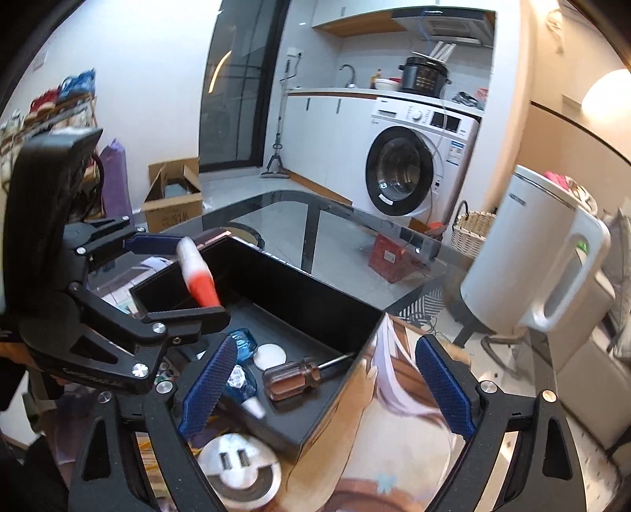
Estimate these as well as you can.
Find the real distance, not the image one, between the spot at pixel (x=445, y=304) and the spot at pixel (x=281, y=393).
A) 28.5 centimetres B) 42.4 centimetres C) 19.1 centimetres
A
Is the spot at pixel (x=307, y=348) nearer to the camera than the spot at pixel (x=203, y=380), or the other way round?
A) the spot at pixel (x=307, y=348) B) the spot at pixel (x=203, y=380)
B
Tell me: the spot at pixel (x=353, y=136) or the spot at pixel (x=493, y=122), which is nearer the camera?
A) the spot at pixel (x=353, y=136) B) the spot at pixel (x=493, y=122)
B
